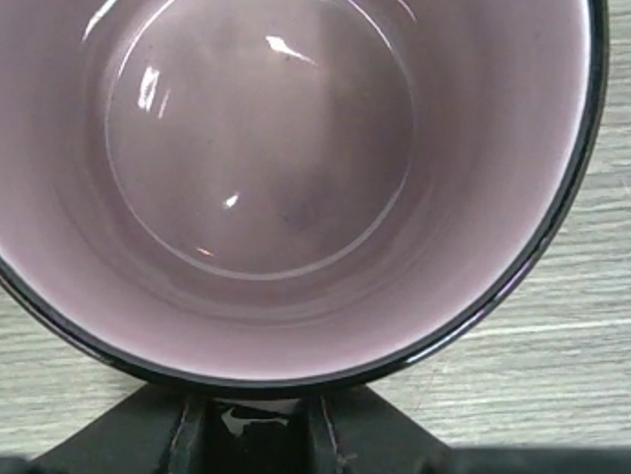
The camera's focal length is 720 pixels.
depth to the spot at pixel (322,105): 141 millimetres.
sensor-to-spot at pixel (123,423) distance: 91 millimetres.
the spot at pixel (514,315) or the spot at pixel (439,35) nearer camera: The spot at pixel (439,35).
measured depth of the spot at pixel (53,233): 105 millimetres.
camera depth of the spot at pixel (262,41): 138 millimetres.
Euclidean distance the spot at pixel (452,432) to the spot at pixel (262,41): 113 millimetres.
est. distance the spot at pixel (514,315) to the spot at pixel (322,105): 88 millimetres.
